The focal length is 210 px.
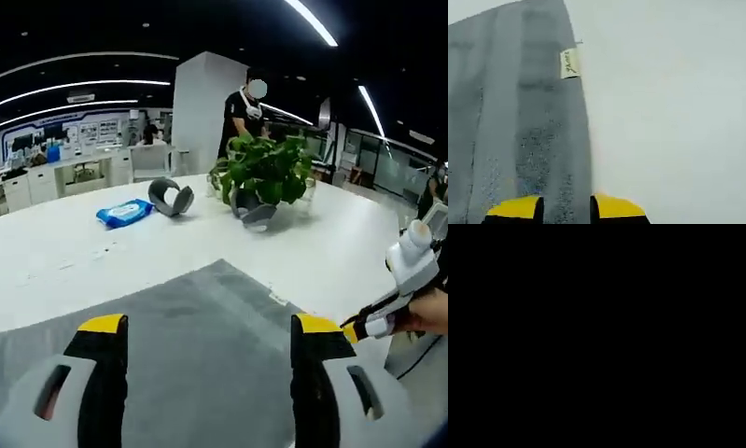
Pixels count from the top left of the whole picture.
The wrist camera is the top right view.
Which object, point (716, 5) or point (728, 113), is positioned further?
point (716, 5)

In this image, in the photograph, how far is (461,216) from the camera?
131 mm

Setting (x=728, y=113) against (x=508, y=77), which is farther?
(x=508, y=77)

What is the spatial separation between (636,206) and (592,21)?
0.684ft

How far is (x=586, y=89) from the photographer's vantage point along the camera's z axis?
0.186m

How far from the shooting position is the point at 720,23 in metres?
0.221

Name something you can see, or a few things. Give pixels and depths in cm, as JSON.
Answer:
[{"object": "small label", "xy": [570, 62], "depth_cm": 20.4}, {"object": "grey towel", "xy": [448, 119], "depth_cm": 18.1}, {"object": "white table", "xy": [709, 88], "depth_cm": 17.6}]

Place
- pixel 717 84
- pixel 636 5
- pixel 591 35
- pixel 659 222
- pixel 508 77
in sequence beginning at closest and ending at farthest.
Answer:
pixel 659 222
pixel 717 84
pixel 508 77
pixel 591 35
pixel 636 5

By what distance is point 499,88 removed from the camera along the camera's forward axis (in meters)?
0.196

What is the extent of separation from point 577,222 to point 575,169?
39 mm

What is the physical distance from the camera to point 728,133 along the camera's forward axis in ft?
0.503

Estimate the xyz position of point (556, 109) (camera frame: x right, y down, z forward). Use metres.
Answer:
(-0.034, -0.002, 0.178)

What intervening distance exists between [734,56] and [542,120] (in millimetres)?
213

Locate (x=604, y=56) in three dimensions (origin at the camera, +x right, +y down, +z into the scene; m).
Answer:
(0.008, -0.054, 0.204)

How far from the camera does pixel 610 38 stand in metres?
0.217

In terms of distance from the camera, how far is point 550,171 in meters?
0.151

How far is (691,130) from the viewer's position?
0.159 meters

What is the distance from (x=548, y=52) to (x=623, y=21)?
0.313 feet
